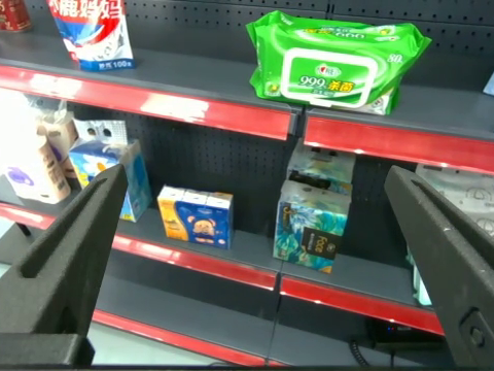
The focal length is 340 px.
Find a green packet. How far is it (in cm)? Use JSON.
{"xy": [334, 63], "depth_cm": 42.1}
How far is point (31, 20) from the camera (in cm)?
75.0
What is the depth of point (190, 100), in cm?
50.4
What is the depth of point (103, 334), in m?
1.059
